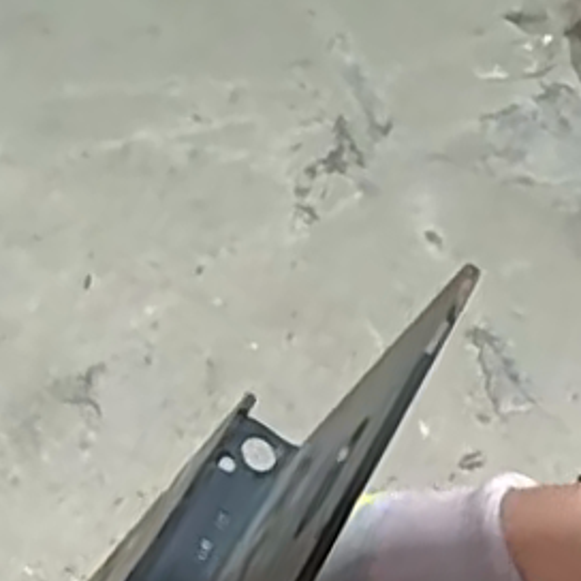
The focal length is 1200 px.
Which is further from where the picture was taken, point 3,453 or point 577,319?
point 577,319

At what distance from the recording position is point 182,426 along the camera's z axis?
914mm

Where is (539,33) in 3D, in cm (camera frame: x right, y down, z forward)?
(24.3, -25.3, 117.9)

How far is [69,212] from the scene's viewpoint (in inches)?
40.97

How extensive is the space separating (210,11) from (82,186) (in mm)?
222

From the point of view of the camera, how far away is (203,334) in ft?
3.20

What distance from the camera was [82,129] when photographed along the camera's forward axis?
3.596ft

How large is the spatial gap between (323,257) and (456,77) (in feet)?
0.86

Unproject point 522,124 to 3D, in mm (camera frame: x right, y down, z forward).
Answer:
(215, -155, 1125)

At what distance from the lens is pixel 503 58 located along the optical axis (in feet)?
3.85

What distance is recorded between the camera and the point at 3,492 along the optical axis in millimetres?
875

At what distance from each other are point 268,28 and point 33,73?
0.761ft

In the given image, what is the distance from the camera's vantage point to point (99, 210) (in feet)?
3.46

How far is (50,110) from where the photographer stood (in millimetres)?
1101

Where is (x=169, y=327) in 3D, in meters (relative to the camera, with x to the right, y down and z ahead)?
(-0.098, 0.030, 0.979)

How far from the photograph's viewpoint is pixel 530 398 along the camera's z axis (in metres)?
0.96

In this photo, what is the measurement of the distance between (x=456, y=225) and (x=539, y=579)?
0.70 meters

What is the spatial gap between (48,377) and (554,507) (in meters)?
0.62

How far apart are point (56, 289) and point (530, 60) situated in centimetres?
51.4
